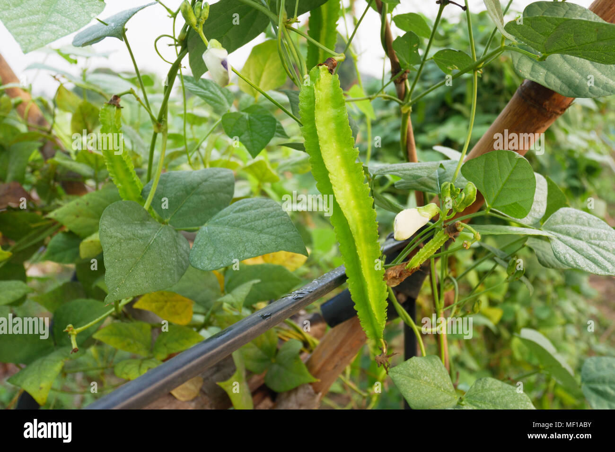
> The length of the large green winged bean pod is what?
Around 0.170 metres, longest side.
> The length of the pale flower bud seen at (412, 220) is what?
Around 0.032 metres, longest side.
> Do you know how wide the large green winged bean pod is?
About 0.027 metres.
